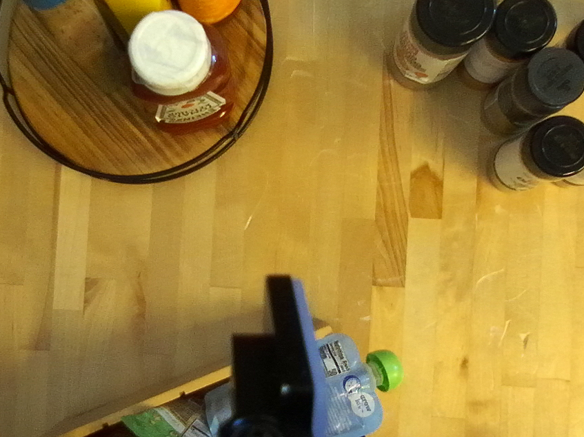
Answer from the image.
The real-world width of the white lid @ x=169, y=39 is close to 5 centimeters.
